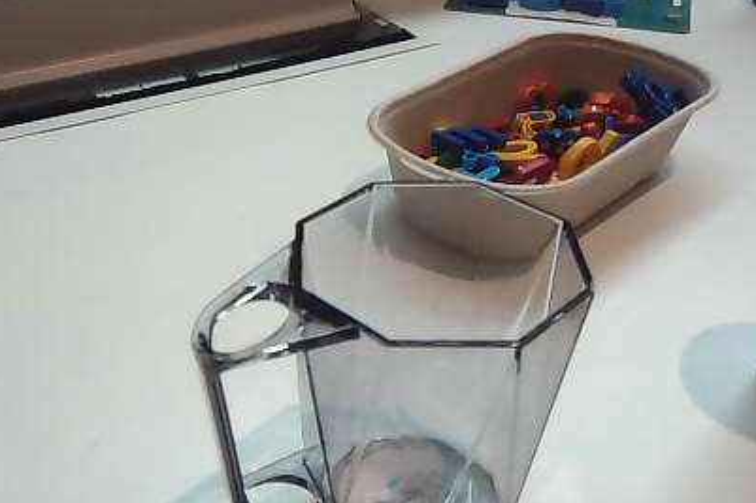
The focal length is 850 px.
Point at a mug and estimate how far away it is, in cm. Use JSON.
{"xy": [430, 302], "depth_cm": 27.0}
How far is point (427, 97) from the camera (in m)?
0.439
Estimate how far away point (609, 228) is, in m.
0.423
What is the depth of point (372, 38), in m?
0.621
